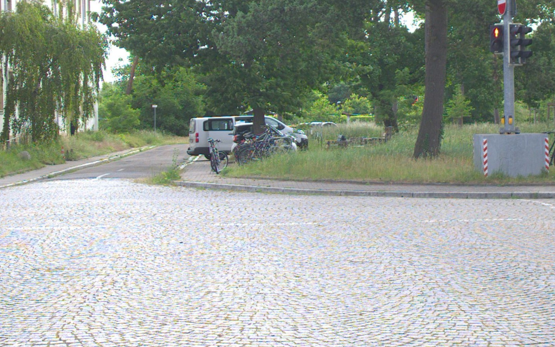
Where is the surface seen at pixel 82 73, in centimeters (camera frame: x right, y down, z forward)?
(-859, -434, 5982)

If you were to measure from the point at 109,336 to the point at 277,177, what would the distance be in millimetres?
24373

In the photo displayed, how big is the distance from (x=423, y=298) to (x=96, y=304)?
273cm

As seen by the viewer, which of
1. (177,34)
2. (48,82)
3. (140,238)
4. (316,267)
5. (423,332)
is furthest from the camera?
(48,82)

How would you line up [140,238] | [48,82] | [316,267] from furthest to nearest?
[48,82]
[140,238]
[316,267]

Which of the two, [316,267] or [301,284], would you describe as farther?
[316,267]

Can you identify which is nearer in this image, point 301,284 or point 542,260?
point 301,284

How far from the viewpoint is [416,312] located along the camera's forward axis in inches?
422

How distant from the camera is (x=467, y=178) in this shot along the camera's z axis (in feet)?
97.4

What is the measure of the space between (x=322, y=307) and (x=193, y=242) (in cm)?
606

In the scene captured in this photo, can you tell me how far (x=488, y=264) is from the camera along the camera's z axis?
1426 cm

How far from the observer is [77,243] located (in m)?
17.2

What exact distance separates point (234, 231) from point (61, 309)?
26.2 ft

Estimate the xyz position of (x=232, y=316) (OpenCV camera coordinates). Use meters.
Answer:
(-0.34, 1.08, 10.36)

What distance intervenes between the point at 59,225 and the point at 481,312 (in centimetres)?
1035

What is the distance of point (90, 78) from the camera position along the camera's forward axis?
61.8 meters

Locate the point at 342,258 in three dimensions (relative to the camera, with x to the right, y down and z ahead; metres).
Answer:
(0.70, 0.91, 14.78)

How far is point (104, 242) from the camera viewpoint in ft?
56.9

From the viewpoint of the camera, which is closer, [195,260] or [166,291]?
[166,291]

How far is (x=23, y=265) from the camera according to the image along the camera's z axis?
14.6 meters

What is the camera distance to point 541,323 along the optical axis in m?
10.2

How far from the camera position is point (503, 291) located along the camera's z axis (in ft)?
39.4

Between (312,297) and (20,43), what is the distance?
160 ft
